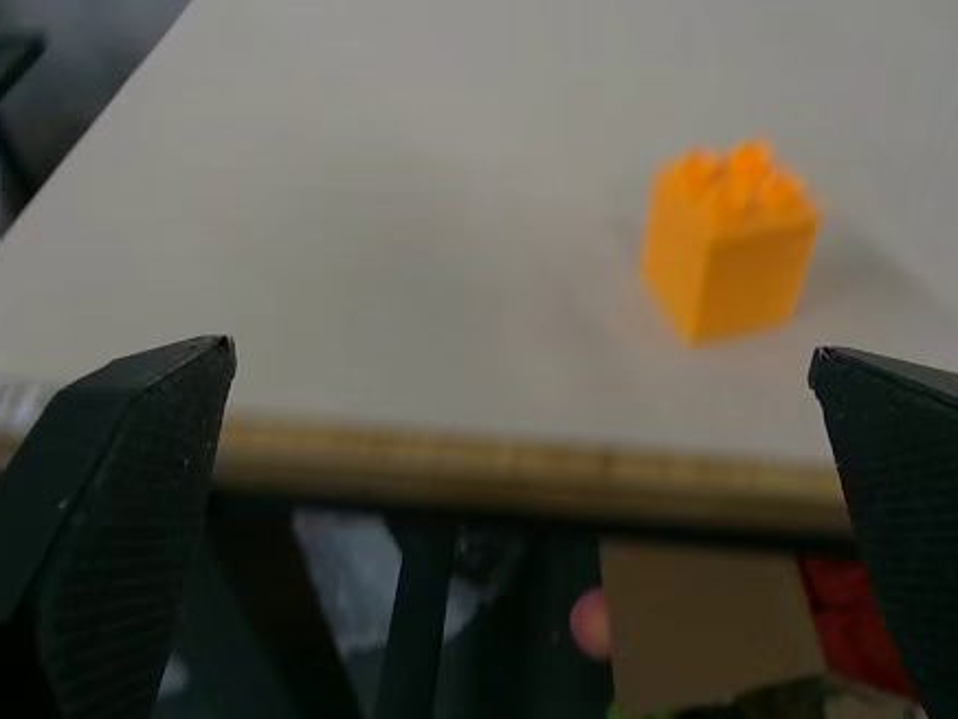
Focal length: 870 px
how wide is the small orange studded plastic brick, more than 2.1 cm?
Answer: yes
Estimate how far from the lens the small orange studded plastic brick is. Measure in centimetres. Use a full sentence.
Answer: The estimated depth of the small orange studded plastic brick from the camera is 20.9 cm.
